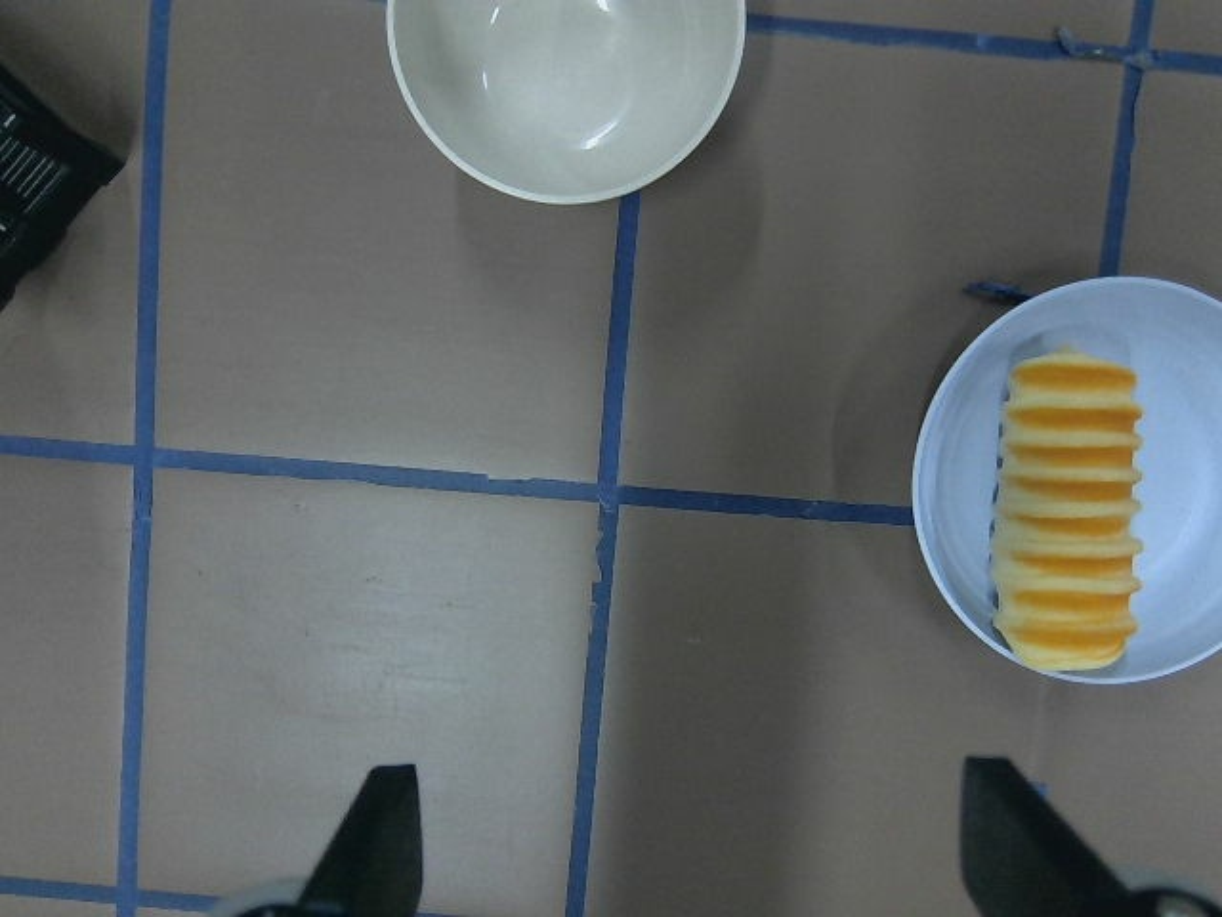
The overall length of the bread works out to 15.1 centimeters.
